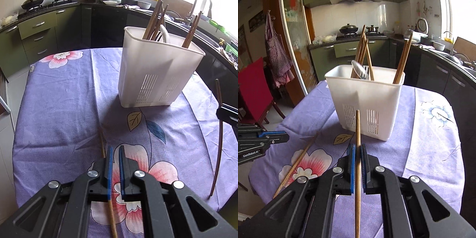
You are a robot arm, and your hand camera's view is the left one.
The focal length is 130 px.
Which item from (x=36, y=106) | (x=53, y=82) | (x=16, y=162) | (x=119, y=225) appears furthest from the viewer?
(x=53, y=82)

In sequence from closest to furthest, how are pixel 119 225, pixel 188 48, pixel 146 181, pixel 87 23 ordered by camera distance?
1. pixel 146 181
2. pixel 119 225
3. pixel 188 48
4. pixel 87 23

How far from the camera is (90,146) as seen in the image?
0.720 ft

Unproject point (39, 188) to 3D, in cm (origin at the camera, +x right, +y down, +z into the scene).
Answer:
(-13.9, 12.2, 16.2)

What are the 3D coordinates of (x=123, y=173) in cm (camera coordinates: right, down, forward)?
(0.4, 3.9, 8.2)

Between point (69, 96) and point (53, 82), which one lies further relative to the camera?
point (53, 82)

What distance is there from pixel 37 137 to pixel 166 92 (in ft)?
0.925

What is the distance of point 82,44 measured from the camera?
1.681 m

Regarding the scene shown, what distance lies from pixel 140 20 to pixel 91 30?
2.776 feet

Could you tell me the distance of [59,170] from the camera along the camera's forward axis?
0.612 feet

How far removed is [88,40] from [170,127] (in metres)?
1.800

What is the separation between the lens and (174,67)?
0.185 m

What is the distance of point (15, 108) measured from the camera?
1.031 meters

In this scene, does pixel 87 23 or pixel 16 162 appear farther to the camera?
pixel 87 23

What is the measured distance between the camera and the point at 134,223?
0.154 metres

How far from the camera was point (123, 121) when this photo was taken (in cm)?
25.6

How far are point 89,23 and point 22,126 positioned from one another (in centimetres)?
165.6

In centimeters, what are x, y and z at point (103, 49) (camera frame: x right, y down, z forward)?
(-5.4, -25.4, 40.7)

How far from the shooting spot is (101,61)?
0.360 meters

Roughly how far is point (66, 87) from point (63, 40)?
1.679 meters

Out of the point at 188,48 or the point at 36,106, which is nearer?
the point at 188,48

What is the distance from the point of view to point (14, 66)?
1.130 m

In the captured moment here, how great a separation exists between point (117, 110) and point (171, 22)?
0.894 metres
